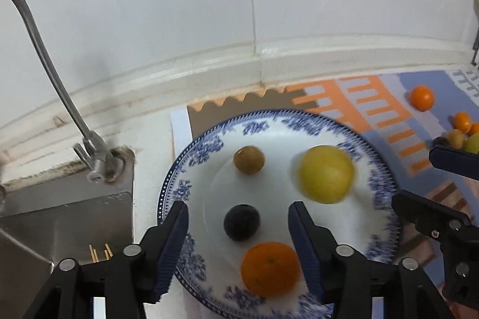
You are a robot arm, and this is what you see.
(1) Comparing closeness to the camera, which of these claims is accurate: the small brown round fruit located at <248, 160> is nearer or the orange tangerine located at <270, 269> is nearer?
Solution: the orange tangerine is nearer
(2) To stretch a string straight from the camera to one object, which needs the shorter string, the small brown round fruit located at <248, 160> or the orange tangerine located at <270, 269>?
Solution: the orange tangerine
